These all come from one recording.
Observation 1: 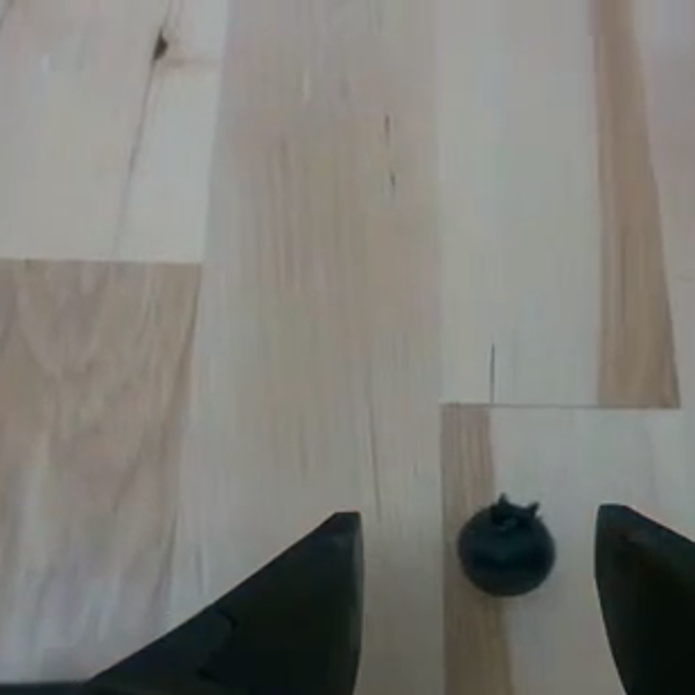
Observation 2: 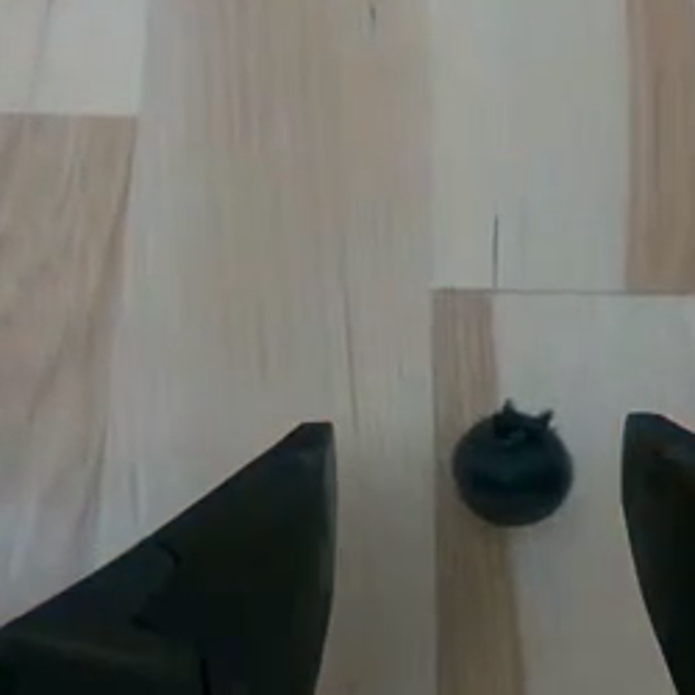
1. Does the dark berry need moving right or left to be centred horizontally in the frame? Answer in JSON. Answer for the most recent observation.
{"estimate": "left"}
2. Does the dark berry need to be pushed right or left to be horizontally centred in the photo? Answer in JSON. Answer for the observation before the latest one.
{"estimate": "left"}
